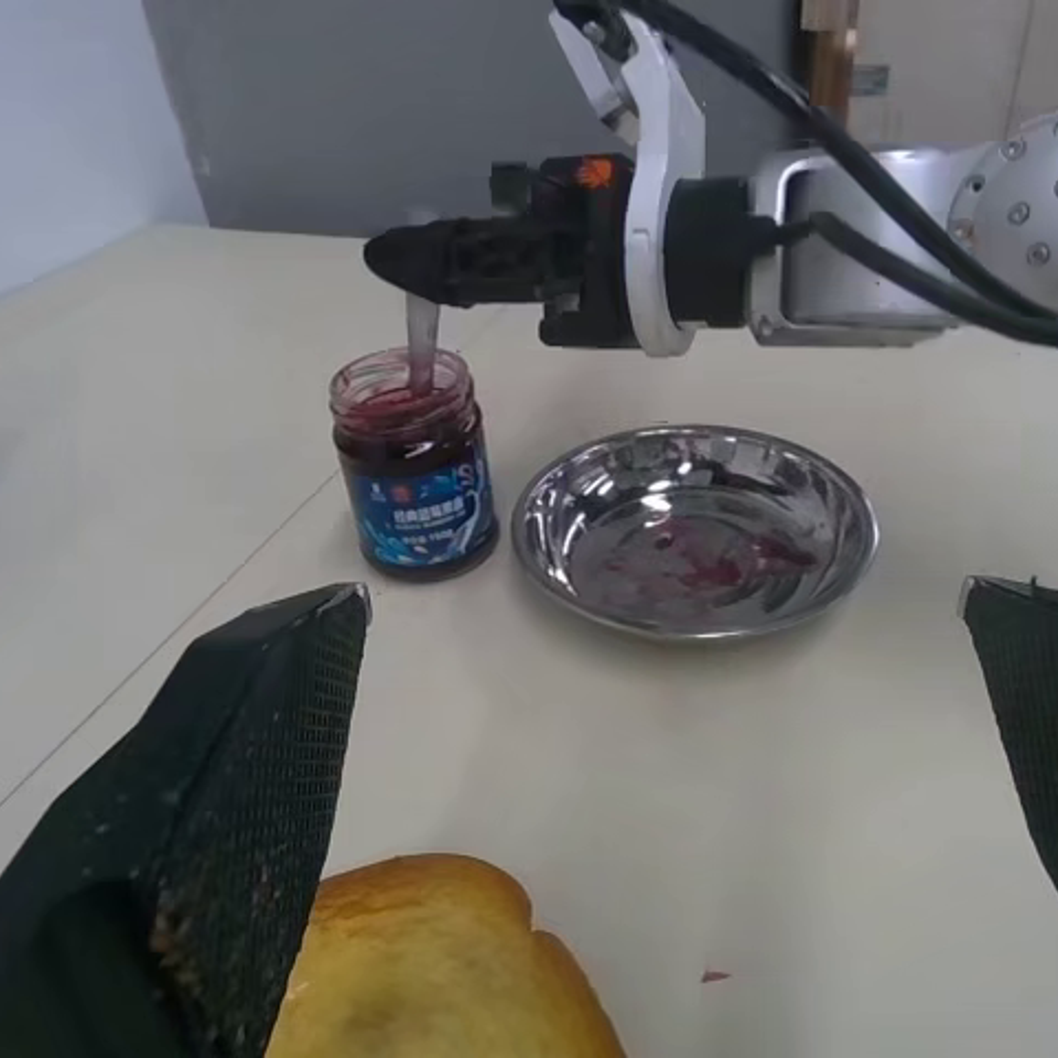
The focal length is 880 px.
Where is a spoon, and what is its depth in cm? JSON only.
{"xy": [424, 342], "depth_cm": 32.1}
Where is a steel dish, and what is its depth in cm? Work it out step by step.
Location: (699, 532)
Edges: (512, 533), (878, 533)
Apparent span = 878 - 512 = 366 px
Real span ≈ 13.7 cm
Distance from the camera = focal length * real span / apparent span = 880 * 13.7 / 366 = 32.9 cm
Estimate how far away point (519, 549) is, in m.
0.328
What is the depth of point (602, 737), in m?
0.279
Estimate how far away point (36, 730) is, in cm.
29.1
